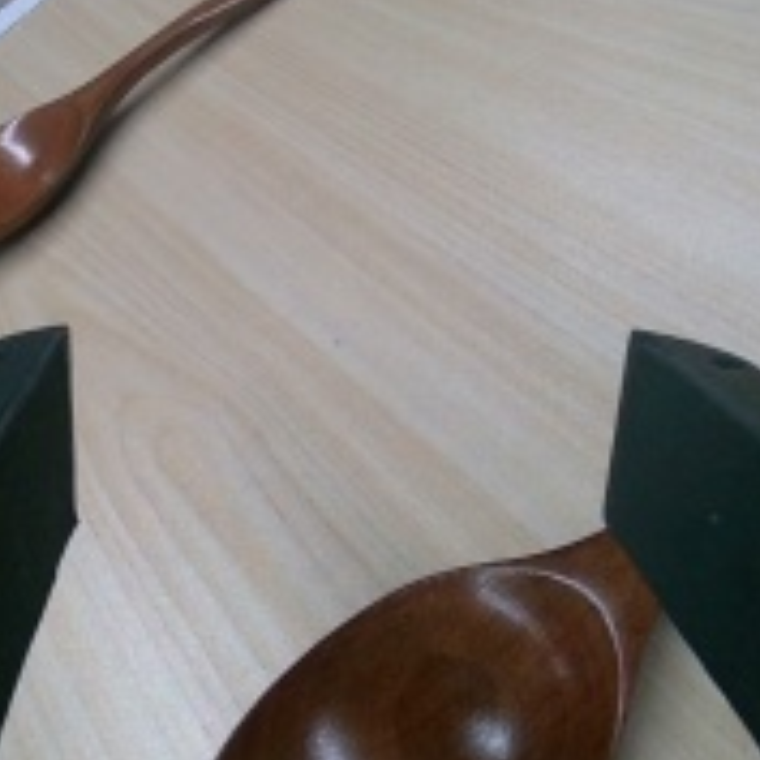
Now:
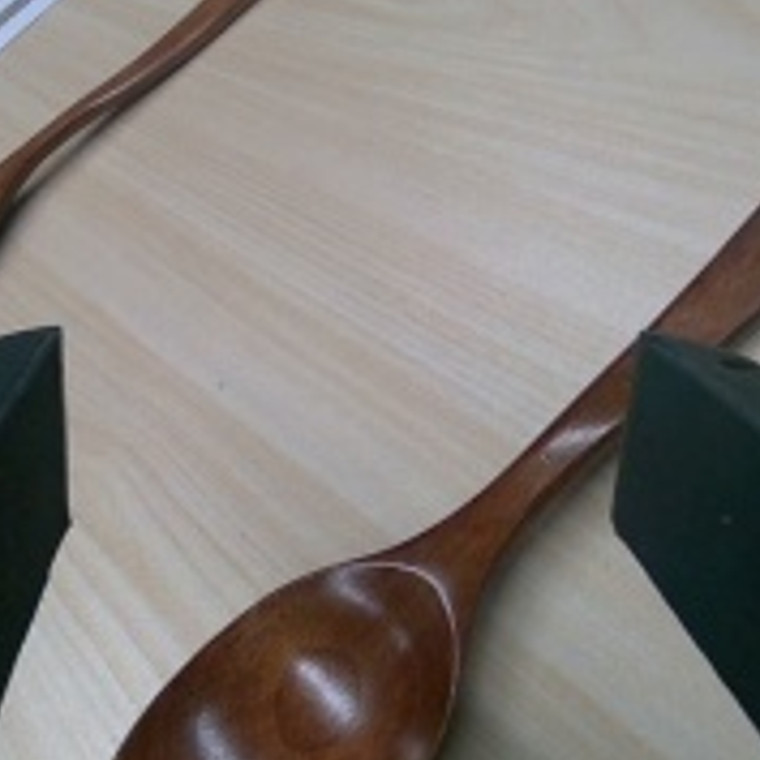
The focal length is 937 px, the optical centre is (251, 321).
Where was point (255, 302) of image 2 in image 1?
[379, 251]
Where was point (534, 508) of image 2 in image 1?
hidden
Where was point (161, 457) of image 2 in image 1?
[266, 416]
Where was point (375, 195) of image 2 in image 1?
[523, 139]
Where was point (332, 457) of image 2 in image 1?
[466, 435]
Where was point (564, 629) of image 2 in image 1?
hidden
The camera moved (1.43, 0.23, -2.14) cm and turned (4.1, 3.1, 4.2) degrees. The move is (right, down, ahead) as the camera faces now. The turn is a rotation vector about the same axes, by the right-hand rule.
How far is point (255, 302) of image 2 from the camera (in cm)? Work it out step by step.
Same point in image 1: (379, 251)
Lens distortion: small
Without the rotation = (379, 251) rotated by (-4.1, -3.1, -4.2) degrees = (324, 311)
Shift in x = 324 - 255 = 69 px
Pixels from centre = 324 - 251 = 73 px
Depth = (focal length * move right - pixels from centre * move ahead) / shift = (937 * 1.43 - 73 * (-2.14)) / 69 = (1339.91 - (-156.22)) / 69 = 1496.13 / 69 = 21.7 cm
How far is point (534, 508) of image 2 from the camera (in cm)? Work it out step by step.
Same point in image 1: hidden, so can't triangulate
Estimated depth: about 15.3 cm
